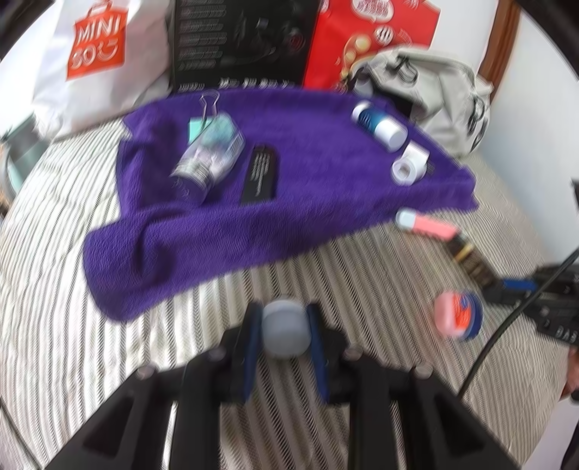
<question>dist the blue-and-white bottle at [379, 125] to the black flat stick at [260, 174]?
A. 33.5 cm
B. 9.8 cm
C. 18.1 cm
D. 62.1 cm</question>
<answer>C</answer>
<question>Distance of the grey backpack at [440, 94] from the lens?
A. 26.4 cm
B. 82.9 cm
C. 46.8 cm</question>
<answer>A</answer>
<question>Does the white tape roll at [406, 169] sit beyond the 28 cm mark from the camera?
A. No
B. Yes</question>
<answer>A</answer>
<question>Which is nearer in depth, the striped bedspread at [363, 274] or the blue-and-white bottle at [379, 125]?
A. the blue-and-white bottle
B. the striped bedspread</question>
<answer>B</answer>
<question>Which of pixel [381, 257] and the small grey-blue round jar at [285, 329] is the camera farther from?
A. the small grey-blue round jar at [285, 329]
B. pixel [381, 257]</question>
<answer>B</answer>
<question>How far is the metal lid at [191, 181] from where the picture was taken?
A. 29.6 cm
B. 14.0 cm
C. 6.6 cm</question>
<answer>B</answer>
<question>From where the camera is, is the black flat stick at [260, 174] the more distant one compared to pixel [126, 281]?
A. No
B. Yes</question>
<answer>B</answer>
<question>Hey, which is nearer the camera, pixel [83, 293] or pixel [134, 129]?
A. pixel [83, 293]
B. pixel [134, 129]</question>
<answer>A</answer>
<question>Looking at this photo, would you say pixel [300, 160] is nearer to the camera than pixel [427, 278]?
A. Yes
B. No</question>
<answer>B</answer>
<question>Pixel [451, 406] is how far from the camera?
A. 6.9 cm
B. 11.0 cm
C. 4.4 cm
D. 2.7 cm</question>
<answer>C</answer>
